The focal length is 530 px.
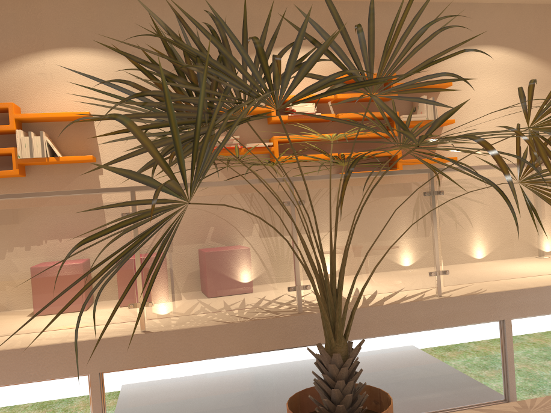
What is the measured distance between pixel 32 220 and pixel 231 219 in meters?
1.17

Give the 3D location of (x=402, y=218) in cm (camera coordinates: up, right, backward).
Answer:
(-8, 86, -362)

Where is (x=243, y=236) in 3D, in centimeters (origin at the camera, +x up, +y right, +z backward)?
(-19, -20, -341)

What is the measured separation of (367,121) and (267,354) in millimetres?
2593

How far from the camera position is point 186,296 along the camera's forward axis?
10.9 feet

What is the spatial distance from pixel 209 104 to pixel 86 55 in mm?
2720

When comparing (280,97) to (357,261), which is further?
(357,261)

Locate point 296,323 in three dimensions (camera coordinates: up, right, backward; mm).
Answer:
(-757, 134, -3435)

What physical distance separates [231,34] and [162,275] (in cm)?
195

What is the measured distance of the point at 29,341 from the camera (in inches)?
129

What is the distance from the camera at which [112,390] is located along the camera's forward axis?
325 cm

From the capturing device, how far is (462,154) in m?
5.28

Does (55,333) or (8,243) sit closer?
(8,243)

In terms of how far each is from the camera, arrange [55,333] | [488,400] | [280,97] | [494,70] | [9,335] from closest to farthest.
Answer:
[280,97]
[9,335]
[55,333]
[488,400]
[494,70]

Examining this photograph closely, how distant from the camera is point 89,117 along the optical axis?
8.31 ft

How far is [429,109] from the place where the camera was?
4.94m

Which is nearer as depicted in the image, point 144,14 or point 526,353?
point 526,353

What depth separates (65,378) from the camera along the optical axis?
3203 millimetres

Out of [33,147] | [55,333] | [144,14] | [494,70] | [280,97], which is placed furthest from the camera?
[494,70]

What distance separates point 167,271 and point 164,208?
1.65 m

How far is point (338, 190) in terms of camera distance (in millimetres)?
3277

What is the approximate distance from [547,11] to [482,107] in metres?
1.27

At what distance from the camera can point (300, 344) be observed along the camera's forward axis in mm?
3439
